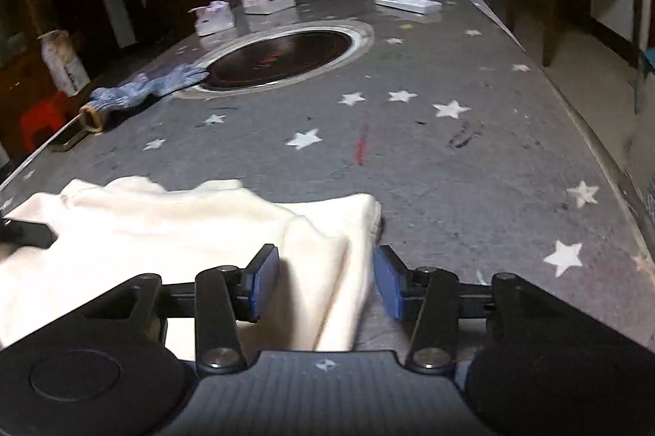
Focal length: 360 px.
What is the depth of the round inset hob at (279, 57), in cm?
54.2
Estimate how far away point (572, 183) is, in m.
0.190
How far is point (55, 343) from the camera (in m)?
0.047
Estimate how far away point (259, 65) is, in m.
0.495
